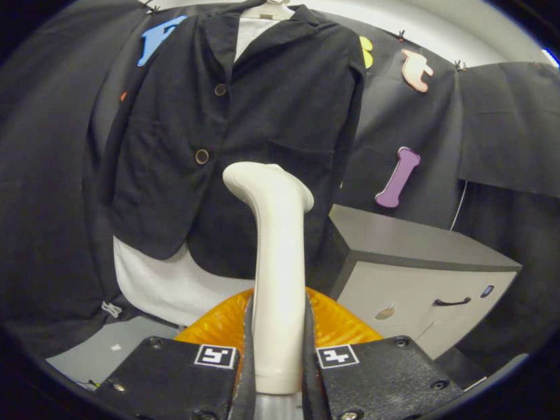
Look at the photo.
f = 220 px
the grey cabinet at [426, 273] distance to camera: 276 mm
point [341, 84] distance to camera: 305 mm
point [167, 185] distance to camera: 301 mm
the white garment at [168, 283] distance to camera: 321 mm
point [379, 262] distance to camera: 269 mm
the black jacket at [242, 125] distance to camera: 297 mm
